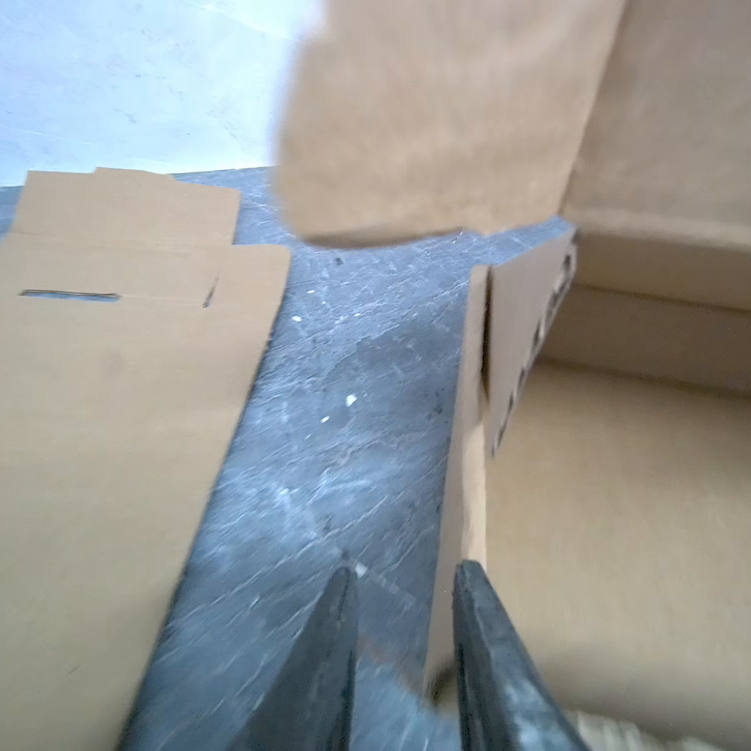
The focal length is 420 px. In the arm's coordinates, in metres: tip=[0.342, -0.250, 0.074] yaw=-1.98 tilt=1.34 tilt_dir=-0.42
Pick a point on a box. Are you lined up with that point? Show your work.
Box: pixel (725, 496)
Going straight down, the gripper lands at: (388, 681)
Offset right in the picture ≈ 0.144 m
Offset up in the picture ≈ 0.061 m
Picture right, in the arm's axes = (cos(yaw), sin(yaw)) = (cos(-1.98), sin(-1.98)) = (-0.398, -0.917)
Picture up, in the arm's axes = (-sin(yaw), cos(yaw)) = (0.917, -0.398)
Move = offset right × picture right + offset up × picture up = 0.144 × (-0.398, -0.917) + 0.061 × (0.917, -0.398) = (-0.001, -0.156) m
Target = tip + move = (0.342, -0.250) + (-0.001, -0.156) = (0.341, -0.406) m
Distance to move = √((-0.001)² + (-0.156)²) = 0.156 m
Lined up (within 0.02 m)? 0.156 ≥ 0.02, so no
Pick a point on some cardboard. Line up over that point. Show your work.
Cardboard: pixel (20, 426)
Going straight down, the gripper lands at: (388, 681)
Offset right in the picture ≈ -0.166 m
Offset up in the picture ≈ 0.086 m
Picture right, in the arm's axes = (cos(yaw), sin(yaw)) = (cos(-1.98), sin(-1.98)) = (-0.398, -0.917)
Picture up, in the arm's axes = (-sin(yaw), cos(yaw)) = (0.917, -0.398)
Move = offset right × picture right + offset up × picture up = -0.166 × (-0.398, -0.917) + 0.086 × (0.917, -0.398) = (0.145, 0.118) m
Target = tip + move = (0.342, -0.250) + (0.145, 0.118) = (0.487, -0.132) m
Distance to move = √(0.145² + 0.118²) = 0.187 m
Lined up to begin with (within 0.02 m)? 0.187 ≥ 0.02, so no
